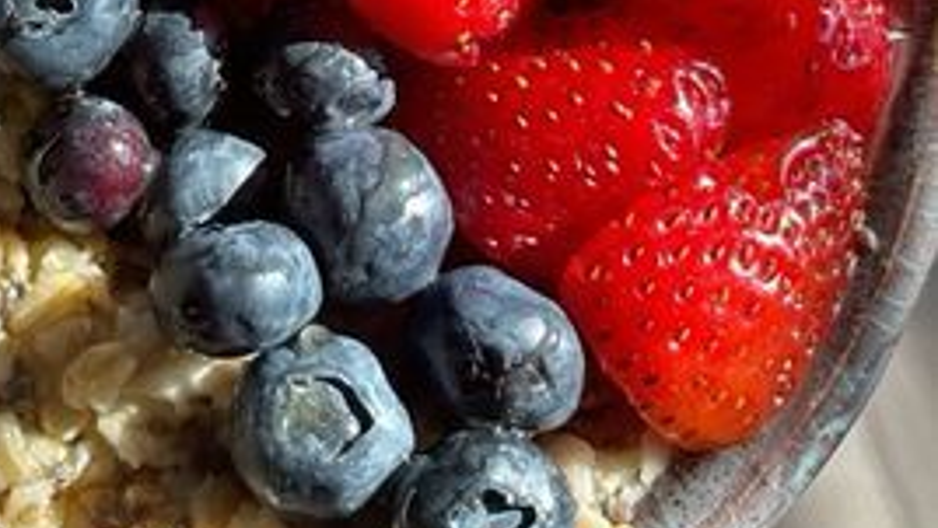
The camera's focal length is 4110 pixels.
Operator: distance camera the strawberry at (561, 134)
I need it in centimeters. Round it.
Robot: 36 cm.
Operator: depth from camera for the berry at (722, 284)
I need it in centimeters. Round it.
Robot: 36 cm.
Operator: I'd like the distance from the camera to the surface at (792, 78). I need it in centimeters. Round it.
Robot: 37 cm.
